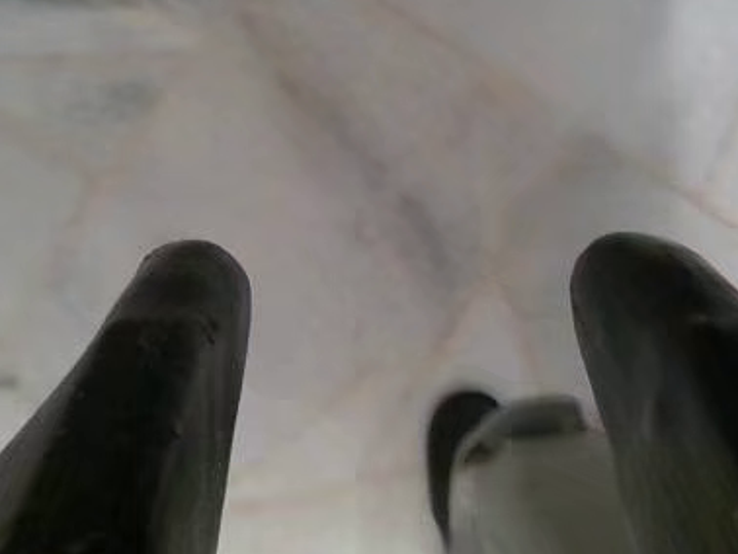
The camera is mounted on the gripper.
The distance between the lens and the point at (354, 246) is 629 millimeters.
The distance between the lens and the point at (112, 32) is 638 millimeters.
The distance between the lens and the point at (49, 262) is 633 millimeters.
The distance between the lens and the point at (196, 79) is 635 millimeters.
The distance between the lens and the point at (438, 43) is 634 millimeters.
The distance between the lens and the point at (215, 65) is 635 millimeters.
